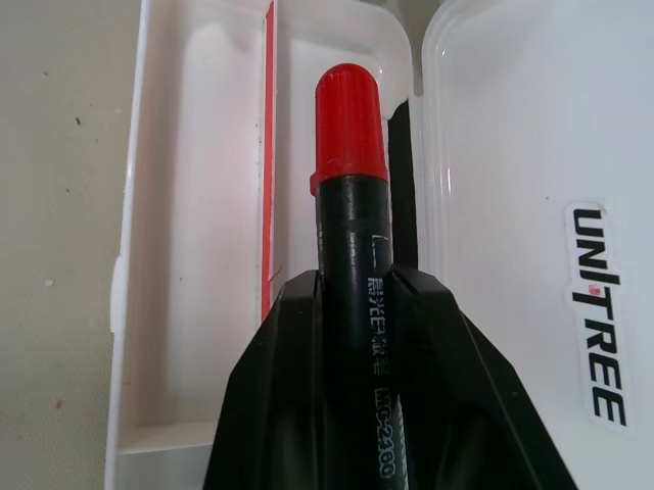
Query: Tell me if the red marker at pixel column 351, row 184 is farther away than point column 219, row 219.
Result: No
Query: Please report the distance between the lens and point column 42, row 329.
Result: Looking through the camera, point column 42, row 329 is about 10.9 cm away.
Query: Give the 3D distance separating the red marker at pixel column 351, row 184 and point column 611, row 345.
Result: The estimated distance from point column 611, row 345 to the red marker at pixel column 351, row 184 is 7.9 cm.
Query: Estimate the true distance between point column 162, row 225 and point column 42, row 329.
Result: Point column 162, row 225 and point column 42, row 329 are 4.3 cm apart.
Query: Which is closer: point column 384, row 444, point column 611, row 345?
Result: Between point column 611, row 345 and point column 384, row 444, the nearer to the camera turns out to be point column 384, row 444.
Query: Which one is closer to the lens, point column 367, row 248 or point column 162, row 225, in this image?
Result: For point column 367, row 248 versus point column 162, row 225, closer to the camera is point column 367, row 248.
